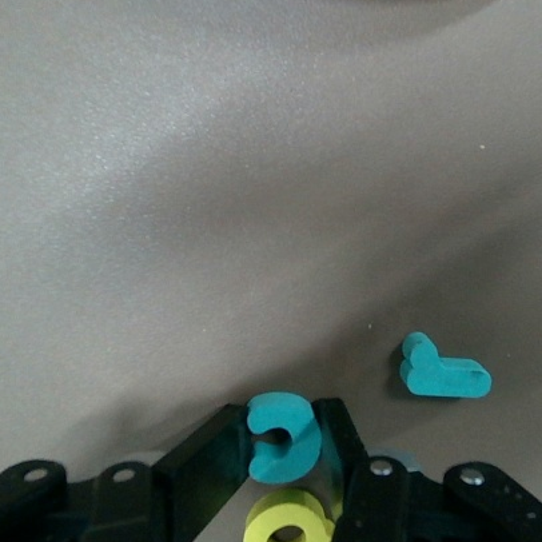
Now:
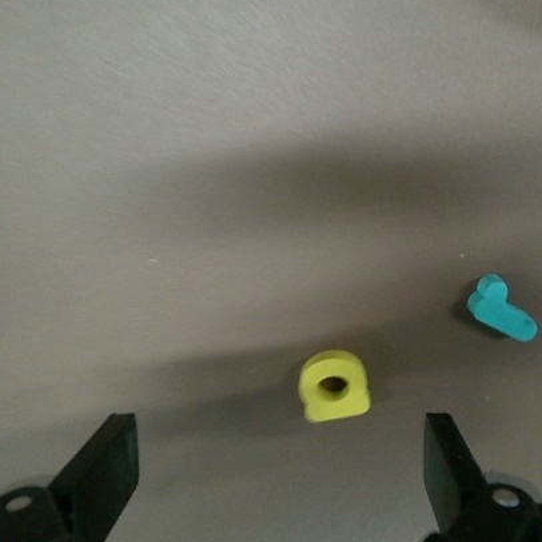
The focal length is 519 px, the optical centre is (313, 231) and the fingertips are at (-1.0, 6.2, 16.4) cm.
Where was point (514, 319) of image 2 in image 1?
[459, 376]
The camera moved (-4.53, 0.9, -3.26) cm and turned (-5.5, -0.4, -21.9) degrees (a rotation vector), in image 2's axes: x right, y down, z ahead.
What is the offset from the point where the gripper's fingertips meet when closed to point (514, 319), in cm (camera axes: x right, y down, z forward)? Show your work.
Match in image 1: (459, 376)
Lens distortion: small
With the camera's turn undone = (459, 376) rotated by (5.5, 0.4, 21.9) degrees = (405, 368)
Parallax in x = 405 - 514 = -109 px
Pixels from centre = 405 - 313 = 92 px
Depth = (focal length * move right - pixels from centre * move ahead) / parallax = (519 * (-4.53) - 92 * (-3.26)) / (-109) = (-2351.07 - (-299.92)) / (-109) = -2051.15 / (-109) = 18.8 cm
Right of the camera = (x - centre x) * depth / focal length = (514 - 313) * 18.8 / 519 = 7.3 cm
Down from the camera = (y - centre y) * depth / focal length = (319 - 231) * 18.8 / 519 = 3.2 cm
From the fingertips = (right, down, depth) - fingertips = (7.3, 3.2, 18.8) - (-1.0, 6.2, 16.4) = (8.3, -3.0, 2.4) cm
Between the fingers? no
